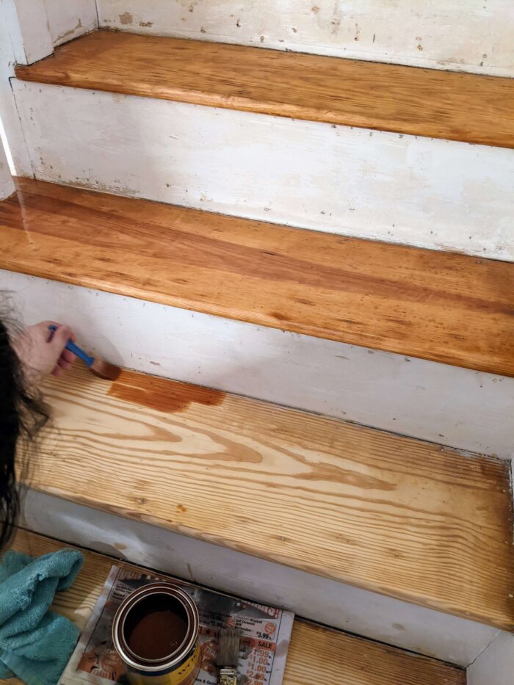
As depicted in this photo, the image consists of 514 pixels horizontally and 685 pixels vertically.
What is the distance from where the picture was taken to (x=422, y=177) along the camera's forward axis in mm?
838

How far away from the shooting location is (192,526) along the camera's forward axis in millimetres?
766

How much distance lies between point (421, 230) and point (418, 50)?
358 mm

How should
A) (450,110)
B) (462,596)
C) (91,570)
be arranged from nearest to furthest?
(462,596)
(450,110)
(91,570)

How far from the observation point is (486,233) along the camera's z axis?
0.86 m

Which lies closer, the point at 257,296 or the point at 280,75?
the point at 257,296

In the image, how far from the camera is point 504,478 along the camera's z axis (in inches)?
32.3

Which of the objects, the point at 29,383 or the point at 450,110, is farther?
the point at 450,110

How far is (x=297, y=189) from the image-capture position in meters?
0.91

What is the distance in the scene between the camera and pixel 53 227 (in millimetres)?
922

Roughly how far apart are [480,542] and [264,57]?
890 mm

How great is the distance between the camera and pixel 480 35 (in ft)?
3.12

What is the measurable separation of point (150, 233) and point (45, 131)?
27 centimetres

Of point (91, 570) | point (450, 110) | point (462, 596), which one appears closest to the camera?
point (462, 596)

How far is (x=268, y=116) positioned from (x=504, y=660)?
2.77ft

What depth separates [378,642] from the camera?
93 centimetres

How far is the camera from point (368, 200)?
2.91 ft

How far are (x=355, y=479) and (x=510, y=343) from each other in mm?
287

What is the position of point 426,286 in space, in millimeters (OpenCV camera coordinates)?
(253, -83, 827)

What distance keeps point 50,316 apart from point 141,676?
56 centimetres

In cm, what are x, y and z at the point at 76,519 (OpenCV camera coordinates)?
(-31, 30, 95)

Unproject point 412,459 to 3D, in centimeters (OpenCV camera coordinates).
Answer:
(23, 18, 84)

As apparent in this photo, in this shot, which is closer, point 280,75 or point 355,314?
point 355,314
